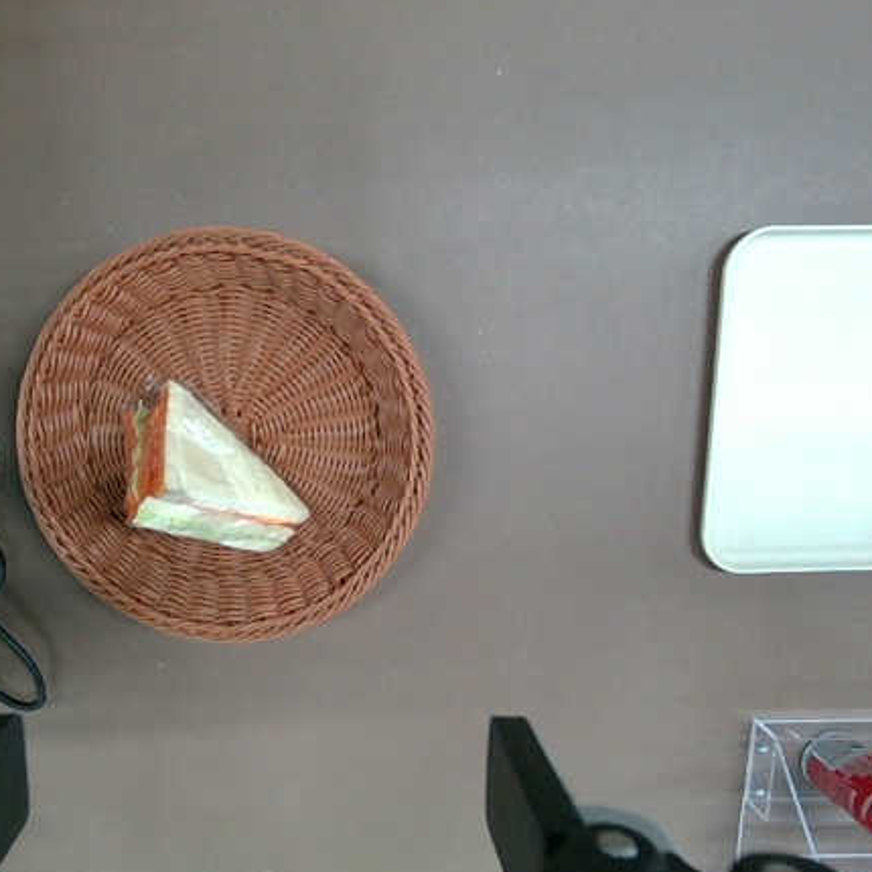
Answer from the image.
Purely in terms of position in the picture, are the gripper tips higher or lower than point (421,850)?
Higher.
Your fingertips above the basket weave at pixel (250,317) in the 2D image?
No.
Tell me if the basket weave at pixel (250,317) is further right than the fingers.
No.
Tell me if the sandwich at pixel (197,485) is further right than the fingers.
No.
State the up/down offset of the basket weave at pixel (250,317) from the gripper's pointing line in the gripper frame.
9.7 cm up.
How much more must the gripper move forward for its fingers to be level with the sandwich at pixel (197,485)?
33.6 cm.
